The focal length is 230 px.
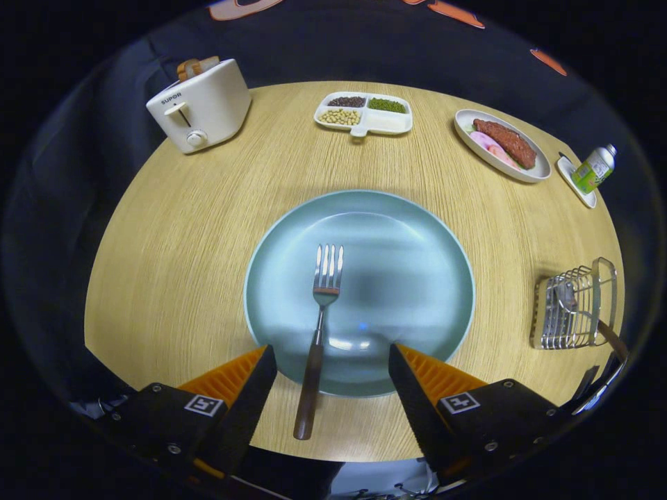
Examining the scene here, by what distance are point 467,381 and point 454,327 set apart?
0.323 feet

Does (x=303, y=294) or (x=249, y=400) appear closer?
(x=249, y=400)

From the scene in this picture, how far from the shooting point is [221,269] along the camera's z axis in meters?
0.224

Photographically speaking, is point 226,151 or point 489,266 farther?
point 226,151

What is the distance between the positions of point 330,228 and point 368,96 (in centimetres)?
33.8

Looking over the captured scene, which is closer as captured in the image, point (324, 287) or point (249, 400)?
point (249, 400)

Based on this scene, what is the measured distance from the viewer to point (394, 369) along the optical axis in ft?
0.415

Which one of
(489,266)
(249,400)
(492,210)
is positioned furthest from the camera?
(492,210)

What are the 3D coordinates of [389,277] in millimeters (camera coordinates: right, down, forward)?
(52, 29, 206)

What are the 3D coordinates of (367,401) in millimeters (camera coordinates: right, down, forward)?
(32, 160, 163)

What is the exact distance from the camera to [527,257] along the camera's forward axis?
0.678 feet

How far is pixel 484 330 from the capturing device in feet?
0.590

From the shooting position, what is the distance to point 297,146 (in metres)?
0.302

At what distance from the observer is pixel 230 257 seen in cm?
23.0

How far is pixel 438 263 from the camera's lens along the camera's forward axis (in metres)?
0.205

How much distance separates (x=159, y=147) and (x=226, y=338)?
1.713ft

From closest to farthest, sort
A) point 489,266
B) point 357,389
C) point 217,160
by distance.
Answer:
1. point 357,389
2. point 489,266
3. point 217,160

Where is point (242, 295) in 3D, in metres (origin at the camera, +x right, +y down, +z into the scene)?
(-0.092, 0.052, 0.212)

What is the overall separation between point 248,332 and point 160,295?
5.31 inches

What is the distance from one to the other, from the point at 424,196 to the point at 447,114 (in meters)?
0.285

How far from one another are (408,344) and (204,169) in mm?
385

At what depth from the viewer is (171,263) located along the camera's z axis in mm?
231

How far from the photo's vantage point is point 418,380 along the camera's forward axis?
9.2 cm
